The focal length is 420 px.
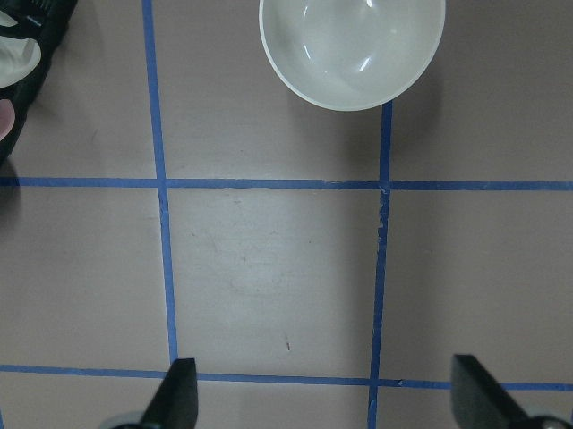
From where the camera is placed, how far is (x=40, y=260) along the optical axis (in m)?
0.475

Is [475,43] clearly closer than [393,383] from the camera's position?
Yes

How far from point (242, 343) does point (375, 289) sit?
0.168m

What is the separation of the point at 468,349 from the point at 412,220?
168 mm

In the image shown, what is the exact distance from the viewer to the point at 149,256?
467 mm

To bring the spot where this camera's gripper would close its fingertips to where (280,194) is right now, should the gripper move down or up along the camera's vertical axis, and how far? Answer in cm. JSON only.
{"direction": "up", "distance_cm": 8.1}

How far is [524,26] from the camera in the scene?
0.393m

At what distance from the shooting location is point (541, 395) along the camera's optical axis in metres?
0.483

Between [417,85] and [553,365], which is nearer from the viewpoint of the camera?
[417,85]

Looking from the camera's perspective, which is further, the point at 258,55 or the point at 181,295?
the point at 181,295

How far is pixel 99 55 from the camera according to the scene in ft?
1.374

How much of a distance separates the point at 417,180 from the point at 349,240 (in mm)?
96

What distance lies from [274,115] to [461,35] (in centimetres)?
19.6

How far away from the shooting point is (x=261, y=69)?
414 millimetres

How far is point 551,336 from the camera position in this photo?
46.6 centimetres

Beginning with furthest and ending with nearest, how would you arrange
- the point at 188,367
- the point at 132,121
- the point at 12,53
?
1. the point at 132,121
2. the point at 12,53
3. the point at 188,367

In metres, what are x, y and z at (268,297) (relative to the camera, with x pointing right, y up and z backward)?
(-0.024, -0.092, -0.471)

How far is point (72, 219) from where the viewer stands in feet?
1.514

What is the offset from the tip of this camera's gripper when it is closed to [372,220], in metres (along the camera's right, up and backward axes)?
(0.077, 0.053, -0.284)

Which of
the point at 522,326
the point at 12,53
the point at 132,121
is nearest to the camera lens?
the point at 12,53

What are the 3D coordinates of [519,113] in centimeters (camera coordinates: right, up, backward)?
(22.9, 10.3, -41.1)

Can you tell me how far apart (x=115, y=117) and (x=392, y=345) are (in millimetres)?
394

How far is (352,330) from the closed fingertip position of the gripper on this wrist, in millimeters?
330

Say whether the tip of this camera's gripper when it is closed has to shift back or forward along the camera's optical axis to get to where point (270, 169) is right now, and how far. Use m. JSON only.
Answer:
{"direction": "forward", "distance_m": 0.277}

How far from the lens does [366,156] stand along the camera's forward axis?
429 mm

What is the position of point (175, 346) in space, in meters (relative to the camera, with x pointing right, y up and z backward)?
(-0.135, -0.155, -0.493)

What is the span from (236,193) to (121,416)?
32.5 cm
